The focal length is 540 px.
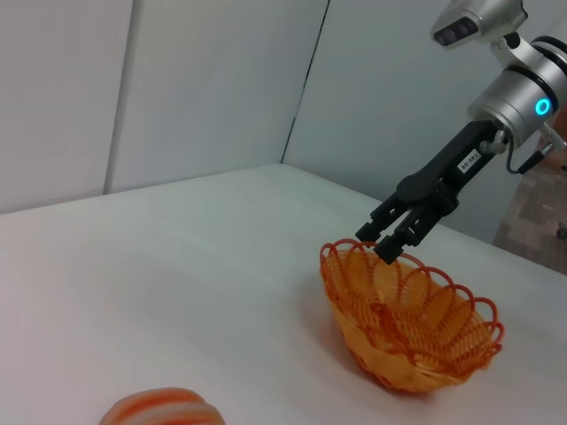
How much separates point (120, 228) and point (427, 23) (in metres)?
0.526

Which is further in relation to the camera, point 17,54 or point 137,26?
point 137,26

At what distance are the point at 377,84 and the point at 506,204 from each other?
255mm

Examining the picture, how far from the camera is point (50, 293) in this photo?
36.7cm

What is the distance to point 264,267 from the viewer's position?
49.6 cm

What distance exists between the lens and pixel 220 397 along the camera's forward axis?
315 millimetres

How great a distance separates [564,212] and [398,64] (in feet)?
9.062

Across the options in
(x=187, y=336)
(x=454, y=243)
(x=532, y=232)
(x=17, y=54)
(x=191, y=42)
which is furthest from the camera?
(x=532, y=232)

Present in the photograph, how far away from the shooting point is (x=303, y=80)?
845 millimetres

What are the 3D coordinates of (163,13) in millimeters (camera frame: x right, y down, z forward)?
(-110, -195, 524)

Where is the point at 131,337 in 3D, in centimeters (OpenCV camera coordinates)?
(-9.3, 7.8, 34.6)

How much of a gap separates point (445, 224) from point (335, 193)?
177mm

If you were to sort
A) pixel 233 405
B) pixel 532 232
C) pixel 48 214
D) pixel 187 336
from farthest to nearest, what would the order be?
pixel 532 232
pixel 48 214
pixel 187 336
pixel 233 405

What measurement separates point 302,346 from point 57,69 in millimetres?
299

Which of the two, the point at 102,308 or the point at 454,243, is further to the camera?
the point at 454,243

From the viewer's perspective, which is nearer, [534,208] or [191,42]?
[191,42]

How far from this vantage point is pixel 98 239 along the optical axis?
46.1 centimetres

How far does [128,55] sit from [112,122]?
6.6 cm

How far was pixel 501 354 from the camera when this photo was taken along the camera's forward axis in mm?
464

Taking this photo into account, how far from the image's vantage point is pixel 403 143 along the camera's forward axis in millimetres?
815

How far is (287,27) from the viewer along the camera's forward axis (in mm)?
735

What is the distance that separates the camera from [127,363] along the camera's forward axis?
32.1 centimetres

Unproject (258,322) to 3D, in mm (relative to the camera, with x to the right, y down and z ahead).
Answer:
(-15, 80, 404)
